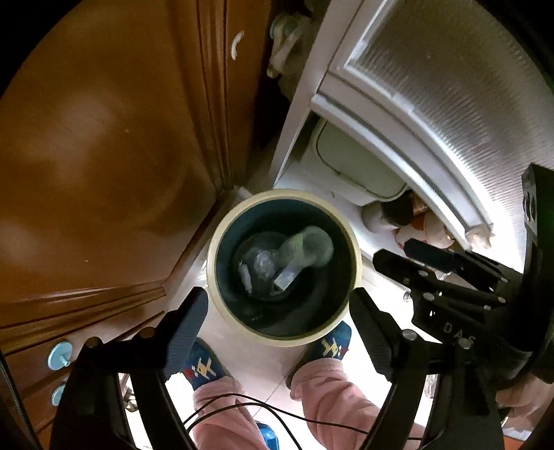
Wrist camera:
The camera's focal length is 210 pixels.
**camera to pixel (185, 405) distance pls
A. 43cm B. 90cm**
A. 43cm

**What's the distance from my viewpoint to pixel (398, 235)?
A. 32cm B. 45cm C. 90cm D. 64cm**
B. 45cm

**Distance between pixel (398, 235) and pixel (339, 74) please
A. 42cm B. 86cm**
A. 42cm

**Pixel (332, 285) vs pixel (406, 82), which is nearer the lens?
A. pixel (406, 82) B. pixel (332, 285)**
A. pixel (406, 82)

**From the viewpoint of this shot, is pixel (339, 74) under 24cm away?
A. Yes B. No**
A. Yes

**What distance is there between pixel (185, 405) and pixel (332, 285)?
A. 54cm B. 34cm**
A. 54cm

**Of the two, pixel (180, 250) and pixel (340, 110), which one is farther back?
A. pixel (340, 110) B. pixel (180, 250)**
B. pixel (180, 250)

